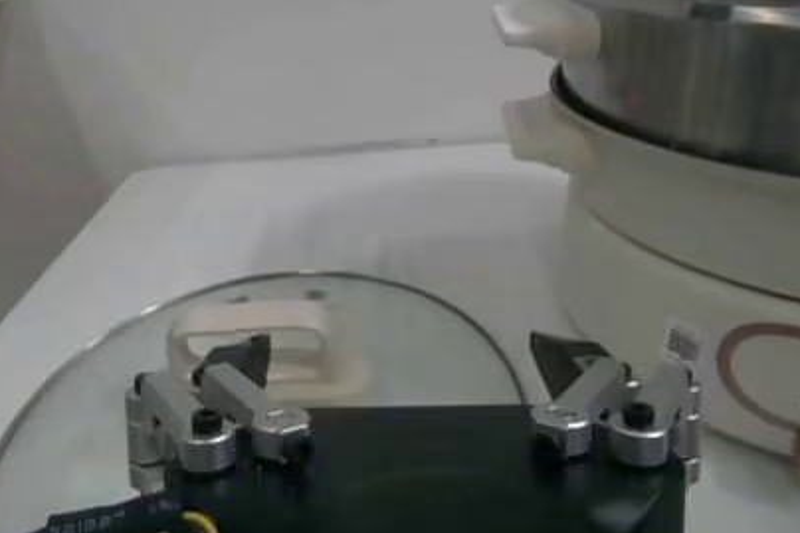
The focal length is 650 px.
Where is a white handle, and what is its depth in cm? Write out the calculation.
Location: (545, 22)
Opposite edges: (496, 25), (599, 25)
Size in pixels = 599 - 496 = 103 px
True size ≈ 5.0 cm
Distance from the camera = focal length · true size / size in pixels = 650 · 5.0 / 103 = 31.6 cm
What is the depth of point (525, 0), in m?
0.356
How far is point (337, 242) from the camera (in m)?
0.534
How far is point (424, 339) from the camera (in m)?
0.405
